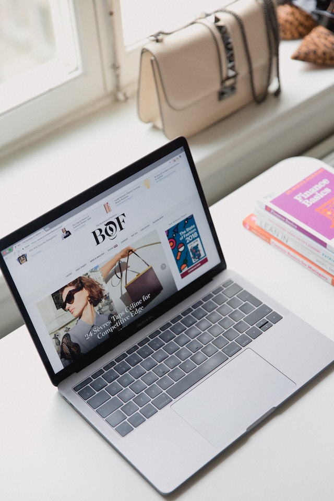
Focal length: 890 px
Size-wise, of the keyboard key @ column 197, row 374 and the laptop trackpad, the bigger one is the laptop trackpad.
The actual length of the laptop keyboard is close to 253 millimetres.
